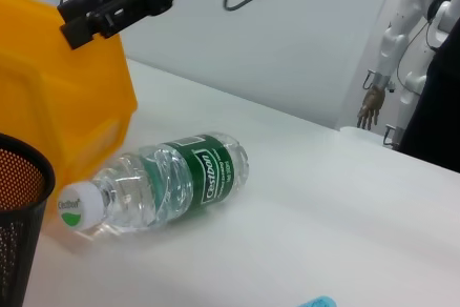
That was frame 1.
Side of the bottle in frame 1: left.
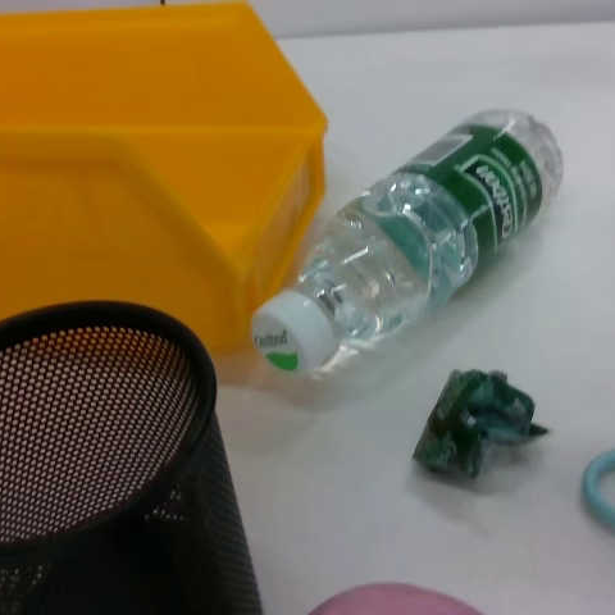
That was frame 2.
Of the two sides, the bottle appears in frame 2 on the right.
